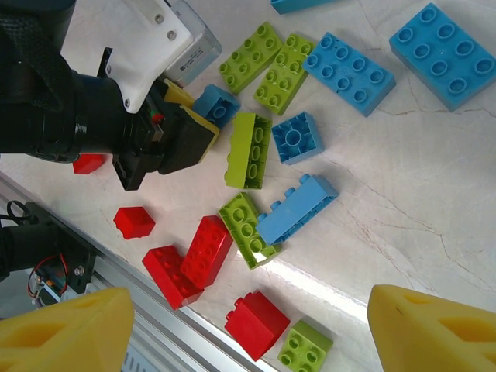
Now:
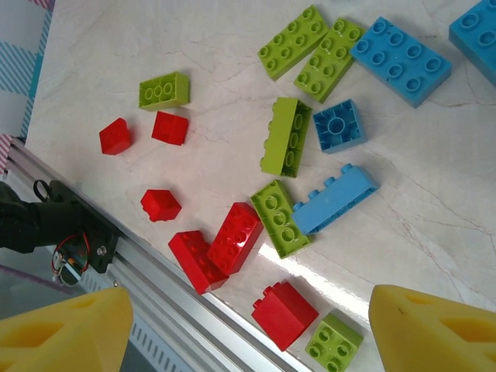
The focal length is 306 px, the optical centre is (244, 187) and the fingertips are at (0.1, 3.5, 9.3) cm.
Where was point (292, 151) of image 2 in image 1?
[255, 163]
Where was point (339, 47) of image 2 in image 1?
[293, 62]
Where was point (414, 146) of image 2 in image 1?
[367, 154]
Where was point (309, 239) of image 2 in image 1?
[276, 249]
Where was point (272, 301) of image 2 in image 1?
[243, 311]
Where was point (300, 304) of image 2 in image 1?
[271, 313]
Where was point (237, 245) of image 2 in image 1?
[208, 258]
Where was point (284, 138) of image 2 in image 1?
[245, 151]
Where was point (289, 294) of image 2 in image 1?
[261, 303]
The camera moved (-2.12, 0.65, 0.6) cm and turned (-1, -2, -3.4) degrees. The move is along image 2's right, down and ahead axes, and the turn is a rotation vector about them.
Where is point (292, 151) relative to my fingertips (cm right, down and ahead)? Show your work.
In image 1: (255, 163)
Lens distortion: small
Without the rotation = (255, 163) rotated by (1, 2, 3.4) degrees = (267, 159)
Disparity in x = 267 - 292 = -25 px
Pixels from centre = 267 - 244 = 23 px
Depth = (focal length * move right - pixels from centre * move ahead) / disparity = (306 * (-2.12) - 23 * 0.6) / (-25) = (-648.72 - 13.8) / (-25) = -662.52 / (-25) = 26.5 cm
Right of the camera = (x - centre x) * depth / focal length = (292 - 244) * 26.5 / 306 = 4.2 cm
Down from the camera = (y - centre y) * depth / focal length = (151 - 187) * 26.5 / 306 = -3.1 cm
Offset = (right, down, depth) - fingertips = (4.2, -3.1, 26.5) - (0.1, 3.5, 9.3) = (4.1, -6.6, 17.2) cm
Would the fingertips close on that exact spot? no
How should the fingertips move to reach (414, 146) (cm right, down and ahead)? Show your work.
In image 1: (367, 154)
Lens distortion: small
Without the rotation = (367, 154) rotated by (1, 2, 3.4) degrees = (382, 156)
Disparity in x = 382 - 414 = -32 px
Pixels from centre = 382 - 244 = 138 px
Depth = (focal length * move right - pixels from centre * move ahead) / disparity = (306 * (-2.12) - 138 * 0.6) / (-32) = (-648.72 - 82.8) / (-32) = -731.52 / (-32) = 22.9 cm
Right of the camera: about 12.9 cm
Down from the camera: about -3.1 cm
Offset = (right, down, depth) - fingertips = (12.9, -3.1, 22.9) - (0.1, 3.5, 9.3) = (12.8, -6.6, 13.6) cm
Would the fingertips close on that exact spot? no
